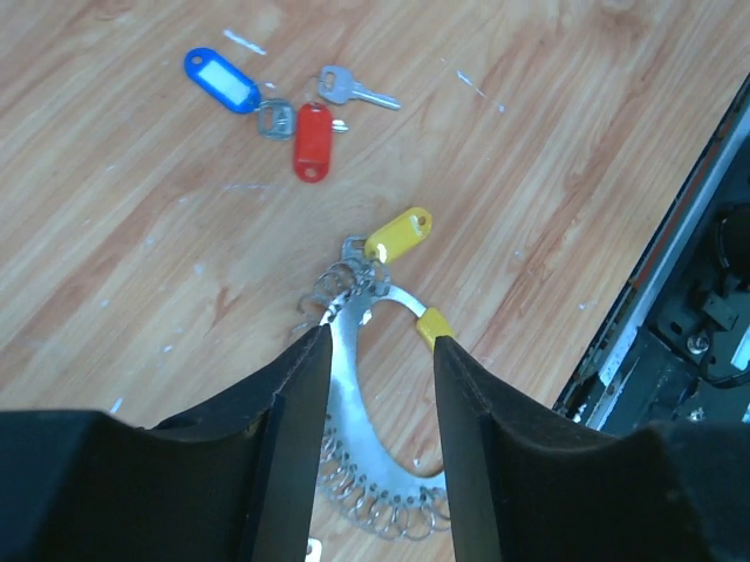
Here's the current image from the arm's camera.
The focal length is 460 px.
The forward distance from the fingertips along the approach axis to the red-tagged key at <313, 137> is 16.1cm.
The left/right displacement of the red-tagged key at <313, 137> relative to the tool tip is 4.4cm to the left.
